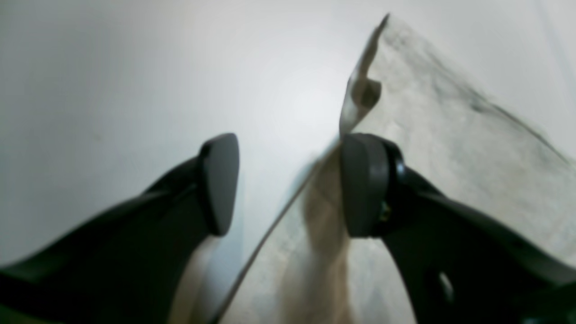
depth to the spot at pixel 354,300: 134 millimetres
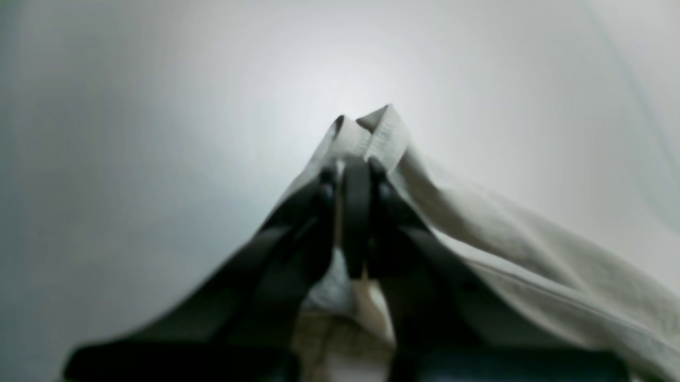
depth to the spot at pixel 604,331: 173 millimetres
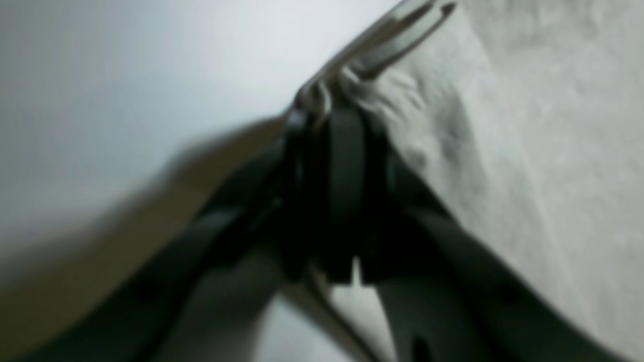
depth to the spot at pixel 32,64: 96 millimetres
